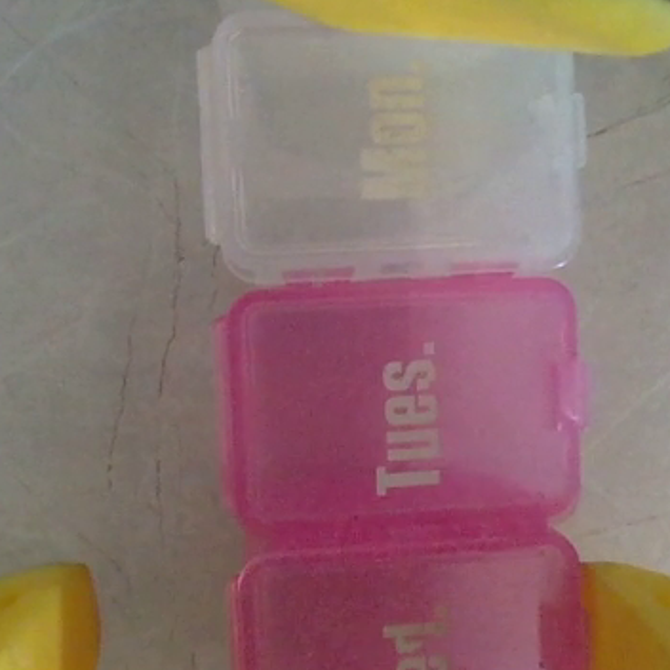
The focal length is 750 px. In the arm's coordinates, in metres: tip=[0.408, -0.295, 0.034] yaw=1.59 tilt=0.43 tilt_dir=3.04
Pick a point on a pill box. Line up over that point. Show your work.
Pill box: pixel (394, 433)
Spot straight below the gripper: (332, 603)
Gap right in the picture ≈ 0.006 m
Gap up in the picture ≈ 0.024 m
Picture right, in the arm's axes = (cos(yaw), sin(yaw)) = (cos(1.59), sin(1.59)) = (-0.019, 1.000)
Picture up, in the arm's axes = (-sin(yaw), cos(yaw)) = (-1.000, -0.019)
Move = gap right × picture right + gap up × picture up = 0.006 × (-0.019, 1.000) + 0.024 × (-1.000, -0.019) = (-0.024, 0.006) m
New position = tip + move = (0.408, -0.295) + (-0.024, 0.006) = (0.384, -0.289) m
Length of the move = √((-0.024)² + 0.006²) = 0.025 m
Lined up already (within 0.02 m)? 0.025 ≥ 0.02, so no
